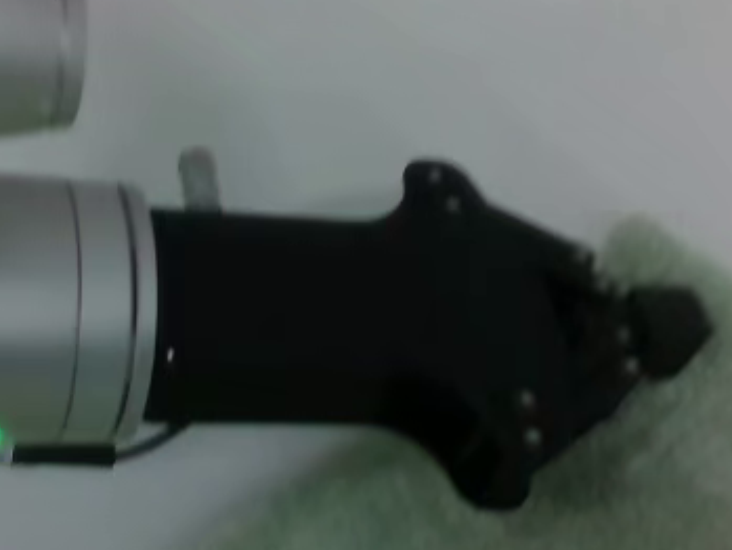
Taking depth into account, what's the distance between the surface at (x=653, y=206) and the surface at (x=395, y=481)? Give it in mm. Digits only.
119
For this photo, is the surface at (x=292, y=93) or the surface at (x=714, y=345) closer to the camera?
surface at (x=714, y=345)
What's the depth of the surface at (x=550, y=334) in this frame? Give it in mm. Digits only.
290
